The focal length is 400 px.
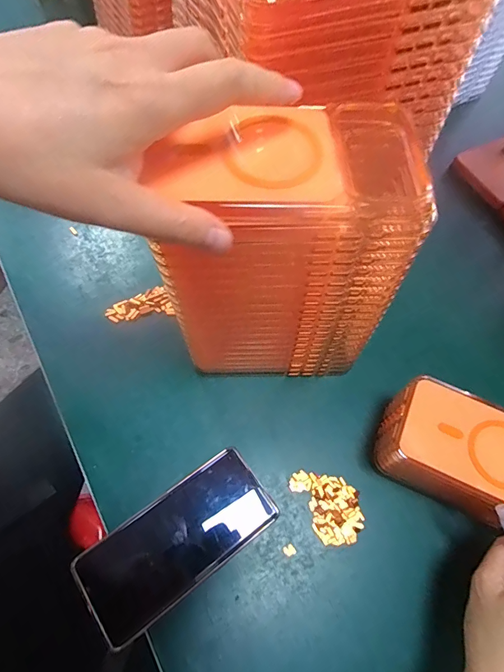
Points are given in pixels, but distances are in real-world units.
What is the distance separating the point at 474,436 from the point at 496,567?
9.4 cm

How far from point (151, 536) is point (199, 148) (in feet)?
0.985

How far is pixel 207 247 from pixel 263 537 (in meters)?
0.265

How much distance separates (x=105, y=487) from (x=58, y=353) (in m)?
0.148

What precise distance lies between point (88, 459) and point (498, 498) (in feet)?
1.121

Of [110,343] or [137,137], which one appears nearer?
[137,137]

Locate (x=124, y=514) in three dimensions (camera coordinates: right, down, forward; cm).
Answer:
(-10.9, 15.4, 33.8)

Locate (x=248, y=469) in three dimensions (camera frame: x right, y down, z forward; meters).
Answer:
(-0.003, 0.122, 0.361)

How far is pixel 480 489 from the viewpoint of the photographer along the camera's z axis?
0.997ft

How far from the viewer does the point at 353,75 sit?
0.255 metres

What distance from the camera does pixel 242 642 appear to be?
1.049 ft

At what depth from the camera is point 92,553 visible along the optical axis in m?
0.321

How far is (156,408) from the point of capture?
38.8 centimetres

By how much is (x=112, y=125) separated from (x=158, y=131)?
21mm

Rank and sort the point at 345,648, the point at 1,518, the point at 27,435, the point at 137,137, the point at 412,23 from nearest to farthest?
1. the point at 137,137
2. the point at 412,23
3. the point at 345,648
4. the point at 1,518
5. the point at 27,435

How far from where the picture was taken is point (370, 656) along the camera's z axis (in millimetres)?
315

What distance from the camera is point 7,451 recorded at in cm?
54.6

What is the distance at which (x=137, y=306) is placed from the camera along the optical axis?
0.429m

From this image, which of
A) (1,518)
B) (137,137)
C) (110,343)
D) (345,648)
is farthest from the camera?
(1,518)

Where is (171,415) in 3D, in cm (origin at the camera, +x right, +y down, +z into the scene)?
(-7.9, 7.8, 38.5)

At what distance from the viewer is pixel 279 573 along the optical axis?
1.094ft

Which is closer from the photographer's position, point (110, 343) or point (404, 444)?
point (404, 444)

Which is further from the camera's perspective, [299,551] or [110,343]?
[110,343]
